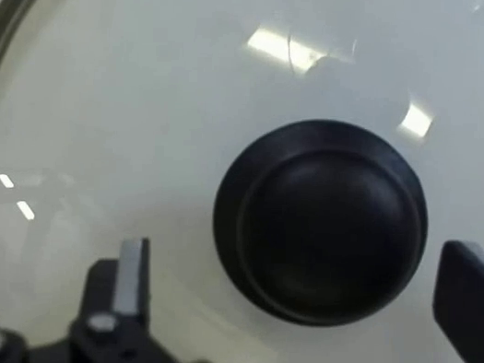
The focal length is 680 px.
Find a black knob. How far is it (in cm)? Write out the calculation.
Position in the image: (321, 200)
Edges: (320, 121), (320, 324)
Size in pixels = 324 - 121 = 203 px
Actual size: about 6.0 cm
Distance from the camera = focal length * actual size / size in pixels = 680 * 6.0 / 203 = 20.1 cm
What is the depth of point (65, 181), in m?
0.236
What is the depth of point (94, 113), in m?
0.233
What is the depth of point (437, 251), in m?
0.223
